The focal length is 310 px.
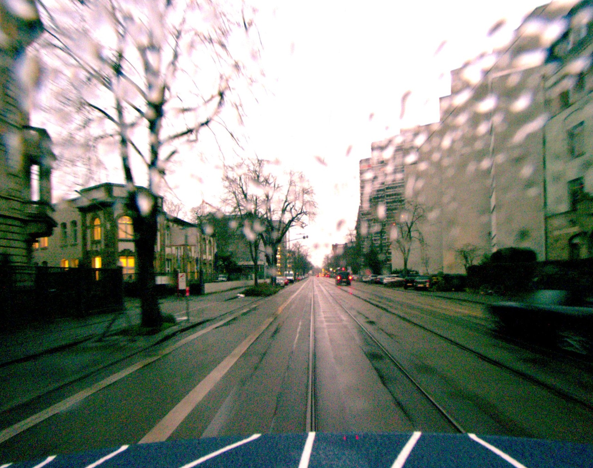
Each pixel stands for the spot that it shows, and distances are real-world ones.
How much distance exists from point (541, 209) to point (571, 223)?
8030 mm

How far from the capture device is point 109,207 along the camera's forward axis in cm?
2757

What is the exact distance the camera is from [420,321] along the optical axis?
9.93m

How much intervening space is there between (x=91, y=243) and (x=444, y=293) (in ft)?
98.6

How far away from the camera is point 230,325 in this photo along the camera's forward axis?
10.9 metres

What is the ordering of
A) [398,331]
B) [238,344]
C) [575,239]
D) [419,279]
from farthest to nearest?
[419,279] > [575,239] > [398,331] > [238,344]

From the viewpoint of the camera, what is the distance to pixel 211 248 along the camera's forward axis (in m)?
47.4

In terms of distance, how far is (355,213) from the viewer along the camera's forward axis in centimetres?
5376

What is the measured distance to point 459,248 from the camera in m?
36.1

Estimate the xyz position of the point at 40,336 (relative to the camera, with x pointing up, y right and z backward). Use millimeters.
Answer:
(-3029, -7470, -9227)

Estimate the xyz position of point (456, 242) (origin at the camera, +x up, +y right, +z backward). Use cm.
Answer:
(-112, 1923, -3636)

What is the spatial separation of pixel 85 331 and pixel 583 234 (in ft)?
78.1

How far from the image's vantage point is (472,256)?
3275cm

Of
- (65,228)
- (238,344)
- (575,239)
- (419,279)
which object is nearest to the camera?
(238,344)

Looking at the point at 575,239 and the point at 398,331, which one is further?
the point at 575,239

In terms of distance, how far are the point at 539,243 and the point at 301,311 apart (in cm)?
2491

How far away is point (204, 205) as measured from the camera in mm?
60171

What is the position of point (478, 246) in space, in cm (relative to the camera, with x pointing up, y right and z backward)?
(-155, 2123, -3514)

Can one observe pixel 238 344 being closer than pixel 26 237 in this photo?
Yes

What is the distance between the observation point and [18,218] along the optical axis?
54.2 feet

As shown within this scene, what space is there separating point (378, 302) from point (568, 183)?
1583 centimetres

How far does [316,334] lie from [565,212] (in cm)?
2172

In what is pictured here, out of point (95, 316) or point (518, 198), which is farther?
point (518, 198)
